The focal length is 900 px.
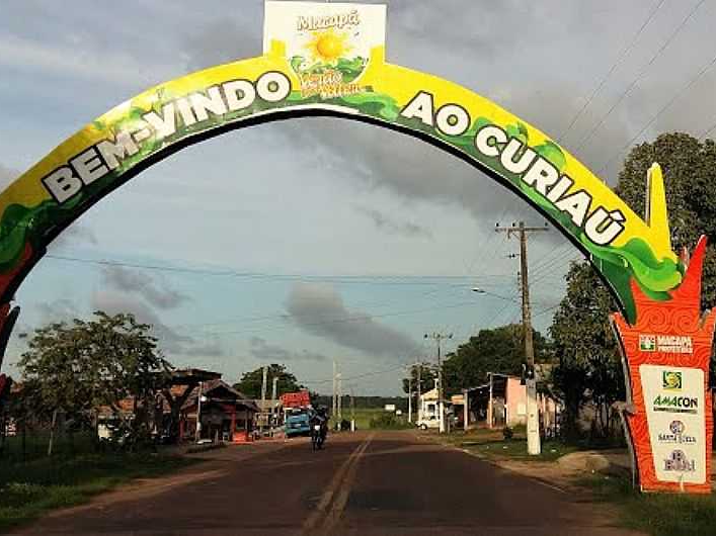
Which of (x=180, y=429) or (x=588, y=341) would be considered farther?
(x=180, y=429)

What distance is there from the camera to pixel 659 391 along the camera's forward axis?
1753 centimetres

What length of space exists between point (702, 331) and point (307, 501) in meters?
8.36

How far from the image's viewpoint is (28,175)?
743 inches

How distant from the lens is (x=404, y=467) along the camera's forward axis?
27406 mm

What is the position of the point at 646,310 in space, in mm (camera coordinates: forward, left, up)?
(17915, -5723, -853)

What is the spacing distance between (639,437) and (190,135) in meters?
11.0

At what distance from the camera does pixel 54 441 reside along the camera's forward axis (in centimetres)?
3411

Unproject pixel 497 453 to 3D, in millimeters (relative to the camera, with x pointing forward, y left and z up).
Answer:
(38841, -6017, -8002)

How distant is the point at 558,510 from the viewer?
15448 mm

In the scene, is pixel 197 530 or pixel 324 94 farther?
pixel 324 94

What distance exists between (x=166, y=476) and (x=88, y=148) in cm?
1053

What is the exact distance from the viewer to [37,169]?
18858 mm

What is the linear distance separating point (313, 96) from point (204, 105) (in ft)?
7.71

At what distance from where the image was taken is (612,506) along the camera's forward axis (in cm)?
1620

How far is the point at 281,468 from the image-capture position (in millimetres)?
27900

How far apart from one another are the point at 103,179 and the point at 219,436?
5113 centimetres

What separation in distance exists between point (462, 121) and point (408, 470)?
37.1ft

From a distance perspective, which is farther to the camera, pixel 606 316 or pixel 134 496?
pixel 606 316

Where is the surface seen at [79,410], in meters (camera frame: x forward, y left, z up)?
(30.29, 9.39, -4.80)

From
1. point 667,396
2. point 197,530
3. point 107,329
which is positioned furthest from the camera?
point 107,329

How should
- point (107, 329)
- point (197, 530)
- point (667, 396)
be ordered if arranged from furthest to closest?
point (107, 329) → point (667, 396) → point (197, 530)

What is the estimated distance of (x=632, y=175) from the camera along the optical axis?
32.8 meters
